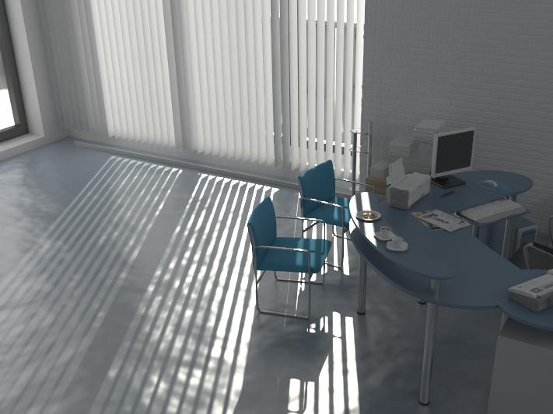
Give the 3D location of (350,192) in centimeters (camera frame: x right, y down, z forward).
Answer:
(76, -15, 708)

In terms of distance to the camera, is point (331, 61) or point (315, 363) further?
point (331, 61)

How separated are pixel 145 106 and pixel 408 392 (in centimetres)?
503

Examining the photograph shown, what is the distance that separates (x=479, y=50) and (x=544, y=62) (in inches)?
21.4

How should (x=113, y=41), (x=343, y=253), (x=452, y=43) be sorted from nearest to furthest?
(x=343, y=253) → (x=452, y=43) → (x=113, y=41)

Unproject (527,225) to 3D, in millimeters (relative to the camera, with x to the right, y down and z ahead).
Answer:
(1947, 143, 5258)

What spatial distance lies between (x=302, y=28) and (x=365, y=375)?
12.1 ft

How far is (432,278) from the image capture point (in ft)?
11.8

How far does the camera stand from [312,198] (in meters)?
5.68

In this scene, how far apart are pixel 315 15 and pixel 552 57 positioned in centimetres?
225

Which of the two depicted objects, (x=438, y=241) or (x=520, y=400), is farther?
(x=438, y=241)

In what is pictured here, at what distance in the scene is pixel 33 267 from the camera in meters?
5.72

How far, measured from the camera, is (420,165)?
21.1ft

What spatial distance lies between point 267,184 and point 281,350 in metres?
3.04

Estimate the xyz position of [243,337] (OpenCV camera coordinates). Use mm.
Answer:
(-228, 895, 4699)

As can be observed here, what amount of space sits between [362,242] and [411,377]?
0.90 metres

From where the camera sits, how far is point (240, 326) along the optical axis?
4.82 m

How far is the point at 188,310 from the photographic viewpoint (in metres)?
5.04

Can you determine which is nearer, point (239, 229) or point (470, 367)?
point (470, 367)

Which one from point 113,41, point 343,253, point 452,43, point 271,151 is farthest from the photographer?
point 113,41

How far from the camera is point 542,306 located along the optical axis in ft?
11.4

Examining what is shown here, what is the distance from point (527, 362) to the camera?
3540 mm

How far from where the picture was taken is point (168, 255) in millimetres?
5856
